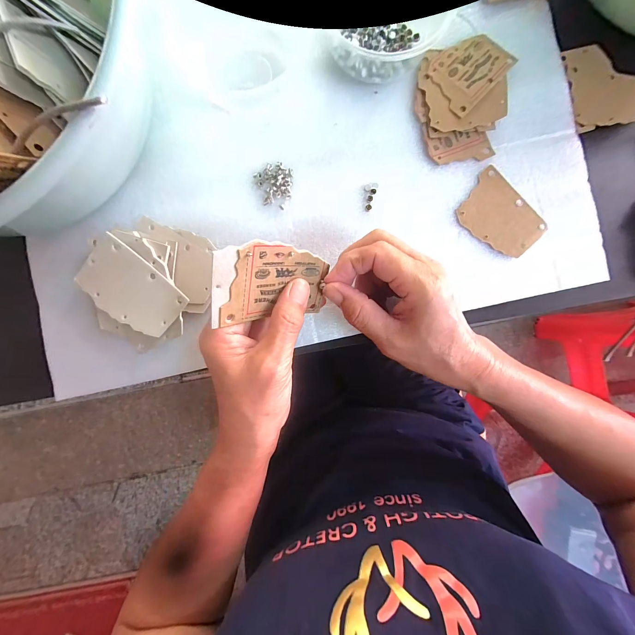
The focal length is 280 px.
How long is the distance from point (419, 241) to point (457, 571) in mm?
240

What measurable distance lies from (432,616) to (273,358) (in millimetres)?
170

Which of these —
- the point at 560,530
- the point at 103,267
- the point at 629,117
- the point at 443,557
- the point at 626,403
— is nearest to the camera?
the point at 443,557

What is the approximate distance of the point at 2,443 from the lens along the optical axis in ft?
3.45

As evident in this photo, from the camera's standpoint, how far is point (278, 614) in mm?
170

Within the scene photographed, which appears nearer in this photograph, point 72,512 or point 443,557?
point 443,557

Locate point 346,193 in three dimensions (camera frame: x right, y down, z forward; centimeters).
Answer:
(2.6, -11.4, 25.7)

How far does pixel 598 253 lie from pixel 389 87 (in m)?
0.24

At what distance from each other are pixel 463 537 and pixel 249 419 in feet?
0.55

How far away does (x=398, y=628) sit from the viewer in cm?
15.3

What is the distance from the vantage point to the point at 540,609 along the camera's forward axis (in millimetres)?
145

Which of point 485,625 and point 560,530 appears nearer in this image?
point 485,625

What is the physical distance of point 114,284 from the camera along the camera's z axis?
23.3 cm

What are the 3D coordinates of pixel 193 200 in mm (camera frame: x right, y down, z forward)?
(-114, -107, 257)

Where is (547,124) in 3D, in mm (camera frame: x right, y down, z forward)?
(213, -179, 259)

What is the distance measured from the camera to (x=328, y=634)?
0.504ft

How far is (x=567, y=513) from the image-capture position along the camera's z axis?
1.567 ft

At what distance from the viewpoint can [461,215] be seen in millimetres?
256

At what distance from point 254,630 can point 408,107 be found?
1.334 feet

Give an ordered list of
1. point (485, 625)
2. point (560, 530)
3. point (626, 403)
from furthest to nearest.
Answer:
point (626, 403)
point (560, 530)
point (485, 625)

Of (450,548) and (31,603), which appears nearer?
(450,548)

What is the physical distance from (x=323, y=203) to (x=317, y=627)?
29.7 centimetres

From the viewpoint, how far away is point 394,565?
0.590 feet
